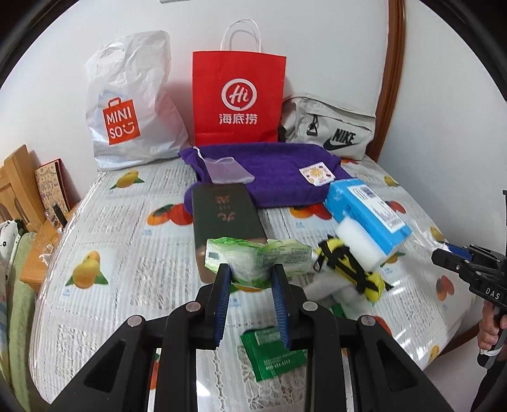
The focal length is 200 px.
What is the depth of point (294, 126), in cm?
51.0
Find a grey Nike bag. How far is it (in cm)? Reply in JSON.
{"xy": [329, 130], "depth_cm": 49.0}
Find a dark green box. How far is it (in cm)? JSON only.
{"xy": [225, 212], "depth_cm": 23.1}
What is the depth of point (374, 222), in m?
0.253
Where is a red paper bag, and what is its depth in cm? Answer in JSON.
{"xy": [237, 98], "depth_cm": 41.0}
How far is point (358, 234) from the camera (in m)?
0.236
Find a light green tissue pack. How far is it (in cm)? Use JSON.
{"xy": [256, 260], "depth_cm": 11.0}
